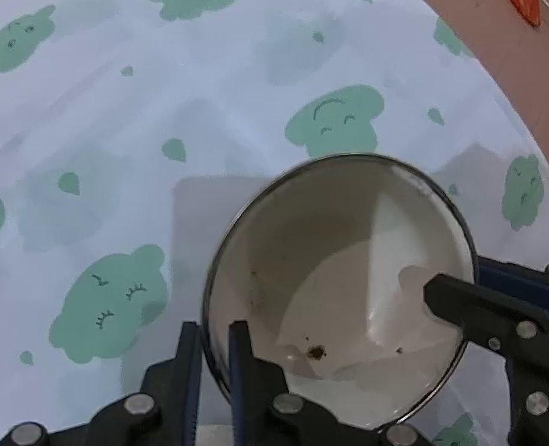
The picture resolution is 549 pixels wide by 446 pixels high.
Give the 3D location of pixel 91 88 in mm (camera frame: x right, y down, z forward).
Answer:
(-99, -77, 176)

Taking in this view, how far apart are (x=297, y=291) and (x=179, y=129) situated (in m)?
0.101

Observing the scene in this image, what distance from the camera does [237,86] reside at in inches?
7.62

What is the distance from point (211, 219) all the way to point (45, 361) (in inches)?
4.42

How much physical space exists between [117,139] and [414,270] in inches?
6.20

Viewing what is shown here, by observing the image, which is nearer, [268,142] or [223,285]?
[223,285]

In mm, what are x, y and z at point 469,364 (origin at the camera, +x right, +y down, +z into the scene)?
(125, 84, 193)

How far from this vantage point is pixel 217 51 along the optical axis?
0.195m

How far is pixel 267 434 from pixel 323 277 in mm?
97

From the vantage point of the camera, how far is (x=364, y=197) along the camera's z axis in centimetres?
14.6

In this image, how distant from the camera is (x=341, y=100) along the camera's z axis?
0.206m

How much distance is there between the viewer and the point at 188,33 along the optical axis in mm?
194

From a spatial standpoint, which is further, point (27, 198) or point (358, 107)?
point (358, 107)

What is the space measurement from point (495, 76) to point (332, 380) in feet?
0.858

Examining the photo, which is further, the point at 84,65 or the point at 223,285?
the point at 84,65

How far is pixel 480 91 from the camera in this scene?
0.235 metres

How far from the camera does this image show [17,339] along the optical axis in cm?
14.6

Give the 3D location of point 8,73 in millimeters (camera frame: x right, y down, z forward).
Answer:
(-158, -96, 167)

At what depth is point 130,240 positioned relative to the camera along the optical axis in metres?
0.168

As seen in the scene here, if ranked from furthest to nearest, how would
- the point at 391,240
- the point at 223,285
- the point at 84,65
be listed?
1. the point at 84,65
2. the point at 391,240
3. the point at 223,285

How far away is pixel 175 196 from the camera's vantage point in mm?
176

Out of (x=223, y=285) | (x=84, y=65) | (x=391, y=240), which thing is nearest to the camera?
(x=223, y=285)

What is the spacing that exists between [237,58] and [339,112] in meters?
0.066
